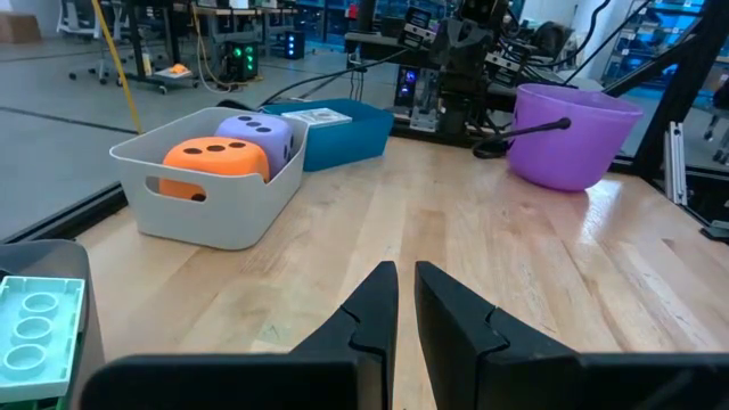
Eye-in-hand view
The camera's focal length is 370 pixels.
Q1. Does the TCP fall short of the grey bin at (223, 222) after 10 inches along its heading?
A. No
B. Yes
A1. A

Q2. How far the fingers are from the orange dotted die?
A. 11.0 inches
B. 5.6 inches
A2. A

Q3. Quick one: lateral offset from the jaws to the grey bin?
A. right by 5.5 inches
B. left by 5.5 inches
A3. B

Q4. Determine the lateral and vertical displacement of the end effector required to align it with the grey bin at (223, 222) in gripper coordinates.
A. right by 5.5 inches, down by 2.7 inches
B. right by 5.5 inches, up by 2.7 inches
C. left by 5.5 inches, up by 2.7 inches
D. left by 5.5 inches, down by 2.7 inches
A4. D

